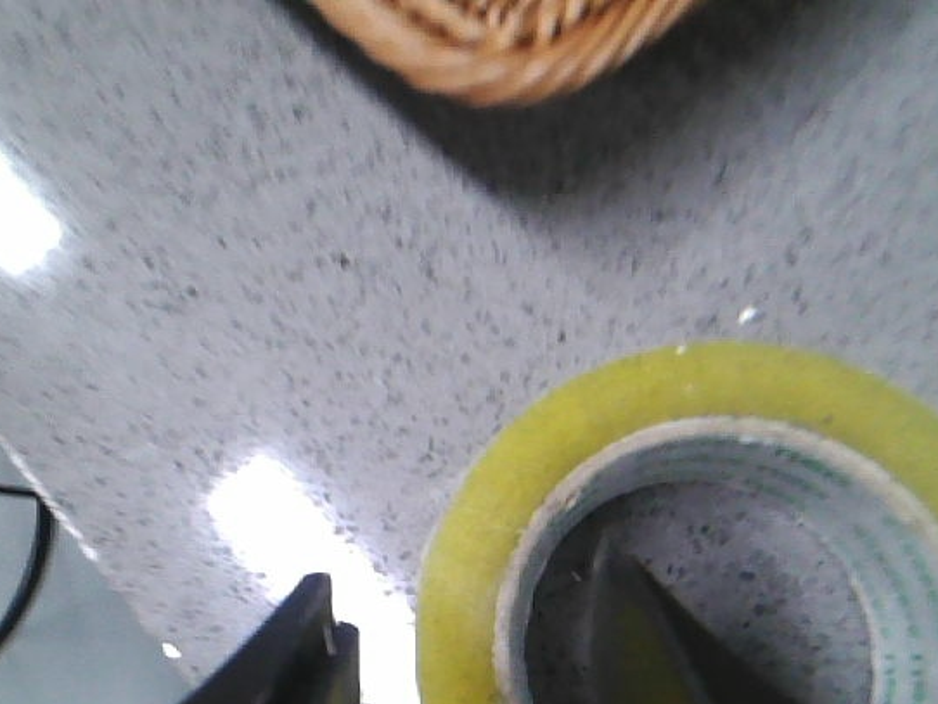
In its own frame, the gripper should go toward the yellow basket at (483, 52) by 0cm to the right and 7cm up.
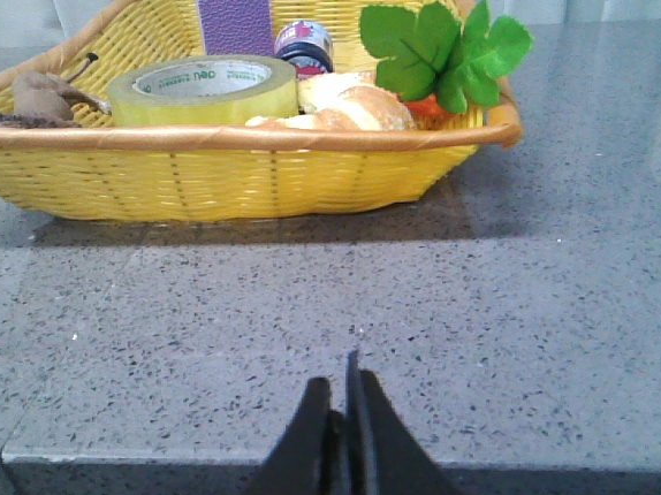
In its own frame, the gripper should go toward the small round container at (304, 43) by 3cm to the left and 8cm up.
